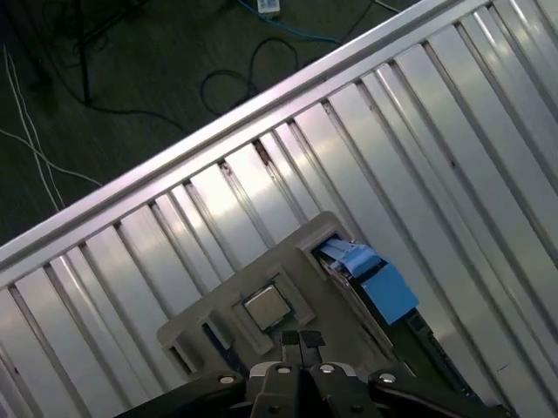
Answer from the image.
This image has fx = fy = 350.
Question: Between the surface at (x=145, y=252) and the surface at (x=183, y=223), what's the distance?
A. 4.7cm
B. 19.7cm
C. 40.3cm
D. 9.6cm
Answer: A

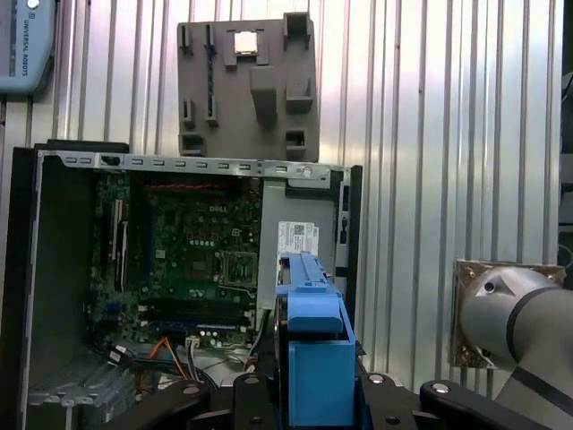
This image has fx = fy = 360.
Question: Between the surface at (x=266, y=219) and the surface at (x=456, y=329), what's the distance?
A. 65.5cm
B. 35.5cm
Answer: B

